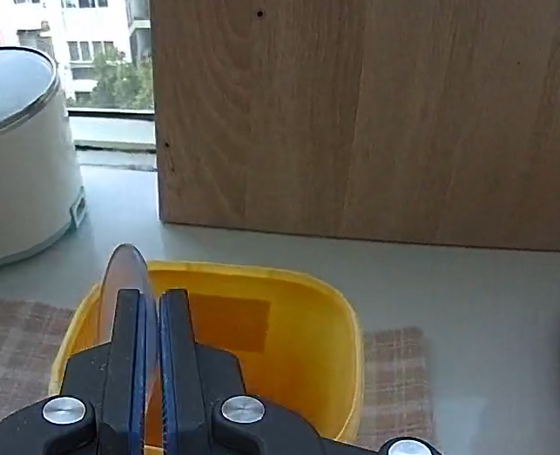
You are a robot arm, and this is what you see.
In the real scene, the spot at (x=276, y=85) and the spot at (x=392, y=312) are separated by 21.5 cm, point to point.
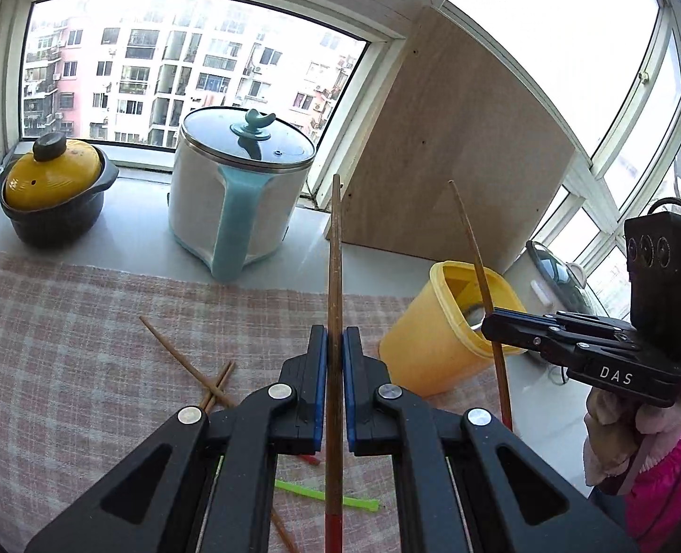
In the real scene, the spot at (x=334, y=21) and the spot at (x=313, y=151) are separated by 22.1 cm, point to point.
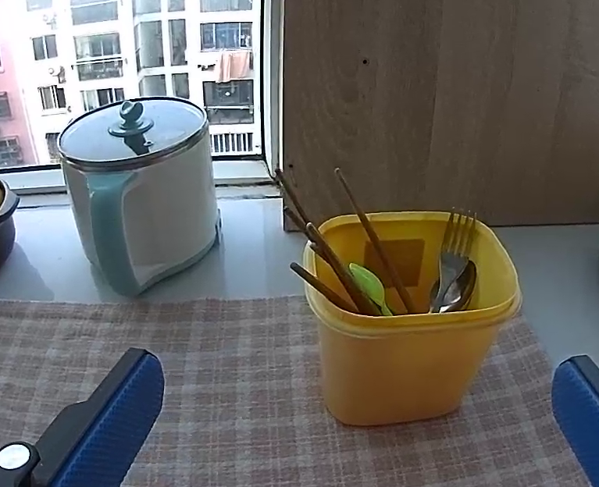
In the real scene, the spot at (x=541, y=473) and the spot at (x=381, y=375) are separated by 16.8 cm, point to point.
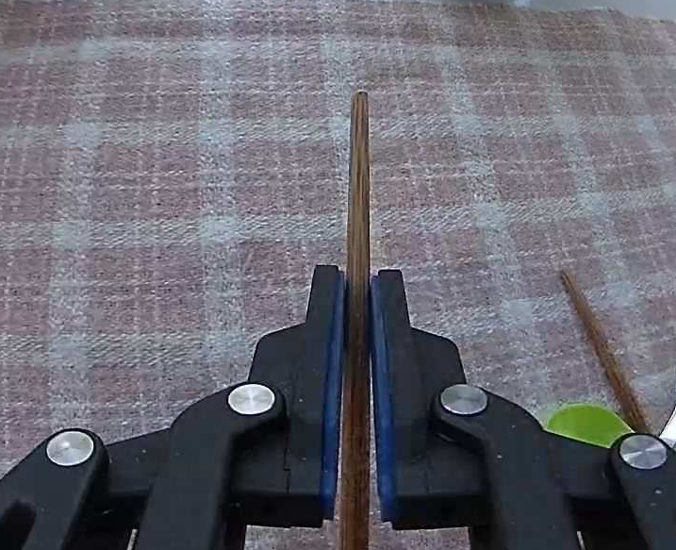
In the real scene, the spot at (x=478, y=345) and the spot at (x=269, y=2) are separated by 16.1 cm, point to point.
